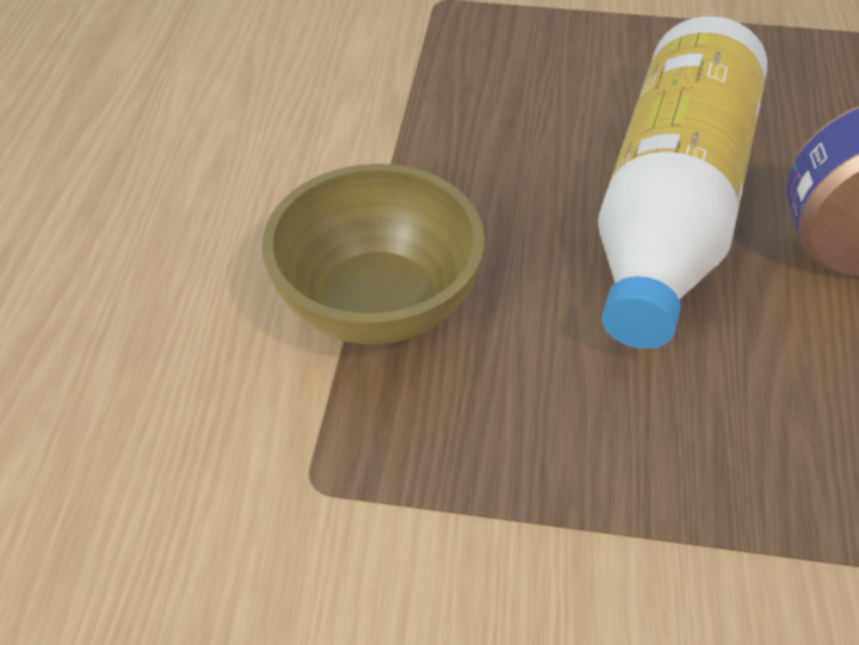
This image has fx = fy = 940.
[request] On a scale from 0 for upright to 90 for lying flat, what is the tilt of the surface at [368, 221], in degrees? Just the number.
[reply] 35
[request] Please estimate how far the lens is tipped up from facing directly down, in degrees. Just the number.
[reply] 40
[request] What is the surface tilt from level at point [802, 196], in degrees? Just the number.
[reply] 88
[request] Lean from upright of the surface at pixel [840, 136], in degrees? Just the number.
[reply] 43
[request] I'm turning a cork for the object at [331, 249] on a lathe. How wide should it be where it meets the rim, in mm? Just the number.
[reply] 86
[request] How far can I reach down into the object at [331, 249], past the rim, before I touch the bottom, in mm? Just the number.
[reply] 35
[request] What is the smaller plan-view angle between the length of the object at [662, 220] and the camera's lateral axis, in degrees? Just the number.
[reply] 71
